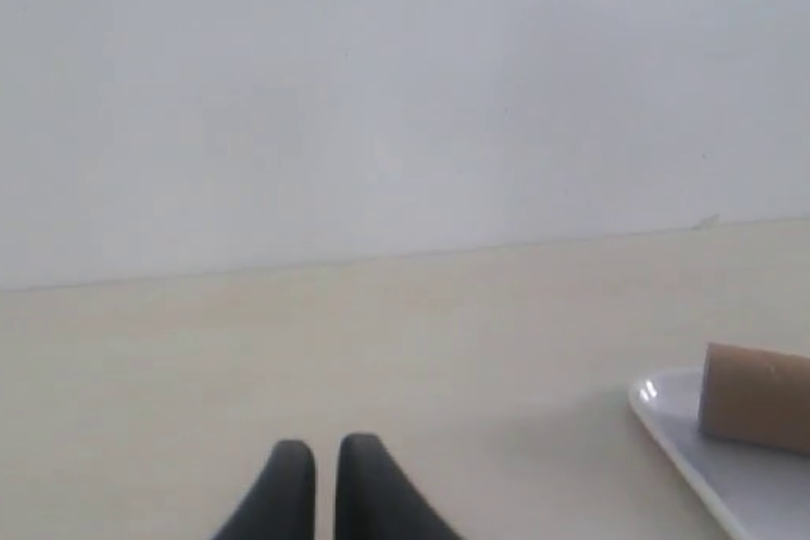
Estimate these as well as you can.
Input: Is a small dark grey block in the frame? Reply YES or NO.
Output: NO
